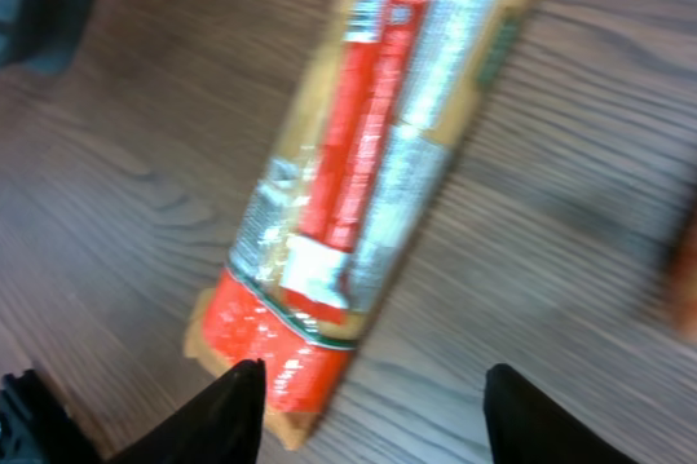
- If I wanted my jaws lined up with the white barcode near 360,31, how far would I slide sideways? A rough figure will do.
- left by 8 millimeters
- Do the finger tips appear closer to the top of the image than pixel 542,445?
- yes
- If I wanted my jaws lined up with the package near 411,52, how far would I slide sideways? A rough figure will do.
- right by 13 millimeters
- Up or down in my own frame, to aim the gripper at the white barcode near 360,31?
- up
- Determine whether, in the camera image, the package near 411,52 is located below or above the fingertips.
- above
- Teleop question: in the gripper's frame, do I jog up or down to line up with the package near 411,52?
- up
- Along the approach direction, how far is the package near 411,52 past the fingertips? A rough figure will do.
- 109 millimeters
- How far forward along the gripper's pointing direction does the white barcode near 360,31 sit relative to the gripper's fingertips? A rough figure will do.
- 116 millimeters
